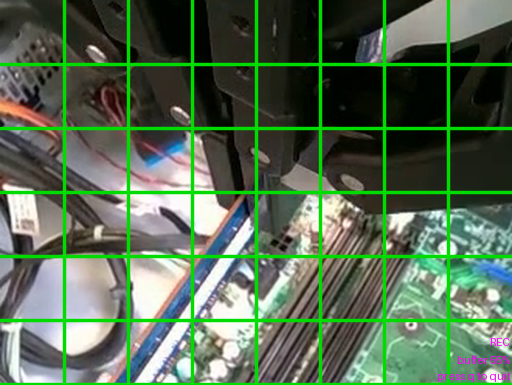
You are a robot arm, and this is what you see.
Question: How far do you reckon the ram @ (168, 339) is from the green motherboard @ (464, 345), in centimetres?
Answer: 15.7 cm

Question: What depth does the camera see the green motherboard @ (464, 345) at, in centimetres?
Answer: 25.4 cm

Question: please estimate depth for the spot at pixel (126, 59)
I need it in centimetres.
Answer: 11.3 cm

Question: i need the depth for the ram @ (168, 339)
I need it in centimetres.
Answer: 14.4 cm

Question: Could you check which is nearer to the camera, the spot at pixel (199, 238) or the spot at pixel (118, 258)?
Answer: the spot at pixel (199, 238)

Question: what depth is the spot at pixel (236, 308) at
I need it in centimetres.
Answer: 25.9 cm

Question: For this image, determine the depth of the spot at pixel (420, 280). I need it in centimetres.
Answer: 26.9 cm

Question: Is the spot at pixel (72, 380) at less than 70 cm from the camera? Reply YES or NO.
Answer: YES

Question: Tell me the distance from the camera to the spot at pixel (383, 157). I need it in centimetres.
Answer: 10.1 cm

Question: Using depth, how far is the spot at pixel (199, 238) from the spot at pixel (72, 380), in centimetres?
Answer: 9.9 cm

